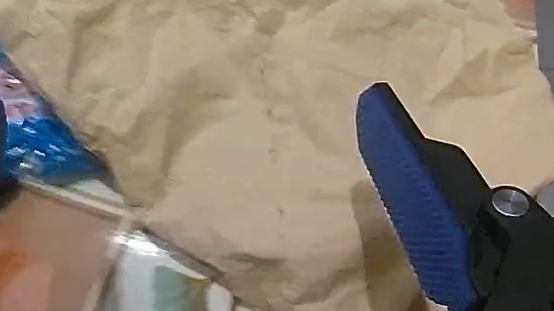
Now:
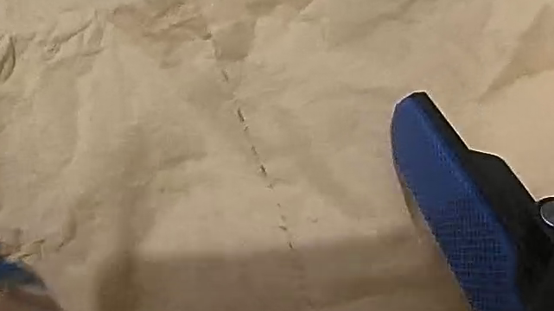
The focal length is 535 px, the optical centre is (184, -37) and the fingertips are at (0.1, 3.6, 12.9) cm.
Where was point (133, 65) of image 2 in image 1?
[195, 27]
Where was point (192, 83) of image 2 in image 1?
[234, 45]
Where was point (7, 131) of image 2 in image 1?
[100, 58]
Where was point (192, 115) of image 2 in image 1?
[230, 66]
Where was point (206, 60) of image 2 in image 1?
[248, 31]
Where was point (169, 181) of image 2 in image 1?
[206, 109]
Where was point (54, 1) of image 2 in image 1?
out of view
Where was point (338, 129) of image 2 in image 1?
[325, 92]
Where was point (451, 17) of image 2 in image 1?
[417, 42]
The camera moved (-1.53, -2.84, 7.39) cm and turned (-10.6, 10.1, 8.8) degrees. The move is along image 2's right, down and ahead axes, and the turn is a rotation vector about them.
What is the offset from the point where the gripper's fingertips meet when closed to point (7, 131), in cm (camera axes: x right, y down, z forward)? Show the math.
In image 1: (100, 58)
Lens distortion: large, but it has little effect on this depth
Corrected for the turn = (100, 58) rotated by (10.6, -10.1, -8.8) degrees = (11, -21)
Shift in y = -21 - 131 = -152 px
Pixels from centre = -21 - (-37) = 16 px
Depth = (focal length × move down - pixels from centre × move ahead) / shift = (535 × (-2.84) - 16 × 7.39) / (-152) = (-1519.4 - 118.24) / (-152) = -1637.64 / (-152) = 10.8 cm
Right of the camera ≈ -3.9 cm
Down from the camera ≈ 3.7 cm
Offset = (right, down, depth) - fingertips = (-3.9, 3.7, 10.8) - (0.1, 3.6, 12.9) = (-4.0, 0.1, -2.1) cm
Would the fingertips close on that exact spot? maybe
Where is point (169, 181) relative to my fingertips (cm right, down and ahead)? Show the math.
In image 1: (206, 109)
Lens distortion: large, but it has little effect on this depth
Corrected for the turn = (206, 109) rotated by (10.6, -10.1, -8.8) degrees = (126, 10)
Shift in y = 10 - 181 = -171 px
Pixels from centre = 10 - (-37) = 47 px
Depth = (focal length × move down - pixels from centre × move ahead) / shift = (535 × (-2.84) - 47 × 7.39) / (-171) = (-1519.4 - 347.33) / (-171) = -1866.73 / (-171) = 10.9 cm
Right of the camera ≈ -0.3 cm
Down from the camera ≈ 4.7 cm
Offset = (right, down, depth) - fingertips = (-0.3, 4.7, 10.9) - (0.1, 3.6, 12.9) = (-0.4, 1.1, -2.0) cm
Would the fingertips close on that exact spot? yes
